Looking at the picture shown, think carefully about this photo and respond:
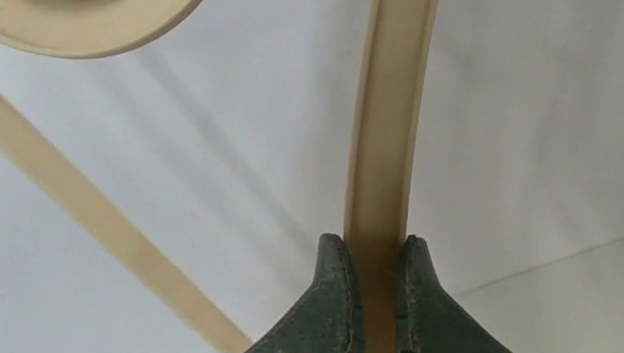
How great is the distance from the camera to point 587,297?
0.606 m

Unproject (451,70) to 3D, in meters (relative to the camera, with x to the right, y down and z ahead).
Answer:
(0.134, -0.101, 0.541)

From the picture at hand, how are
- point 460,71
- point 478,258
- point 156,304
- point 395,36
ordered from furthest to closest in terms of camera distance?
point 156,304 > point 478,258 > point 460,71 > point 395,36

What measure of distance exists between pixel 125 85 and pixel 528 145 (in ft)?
1.343

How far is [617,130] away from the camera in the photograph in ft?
1.814

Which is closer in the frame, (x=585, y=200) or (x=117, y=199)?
(x=585, y=200)

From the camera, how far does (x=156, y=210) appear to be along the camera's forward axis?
692 millimetres

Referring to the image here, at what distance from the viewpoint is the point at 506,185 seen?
24.03 inches

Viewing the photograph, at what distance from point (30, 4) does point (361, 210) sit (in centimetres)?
9.0

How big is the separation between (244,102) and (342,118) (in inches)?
3.88

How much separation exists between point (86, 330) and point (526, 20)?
2.311ft

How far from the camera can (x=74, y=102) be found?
2.024ft

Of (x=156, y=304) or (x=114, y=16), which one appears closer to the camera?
(x=114, y=16)

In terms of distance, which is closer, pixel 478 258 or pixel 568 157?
pixel 568 157

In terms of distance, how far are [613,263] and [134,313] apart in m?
0.613

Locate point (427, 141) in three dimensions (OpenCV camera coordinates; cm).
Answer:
(12.1, -3.6, 59.1)

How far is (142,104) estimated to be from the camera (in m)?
0.609

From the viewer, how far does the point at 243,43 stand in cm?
55.4

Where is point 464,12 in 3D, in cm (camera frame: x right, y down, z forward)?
(13.7, -14.7, 50.5)

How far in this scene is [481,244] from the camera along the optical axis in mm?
666

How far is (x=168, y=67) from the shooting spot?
22.83 inches

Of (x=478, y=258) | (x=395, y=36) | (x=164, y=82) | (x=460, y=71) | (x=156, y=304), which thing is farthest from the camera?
(x=156, y=304)

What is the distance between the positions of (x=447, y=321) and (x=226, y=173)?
1.873 ft
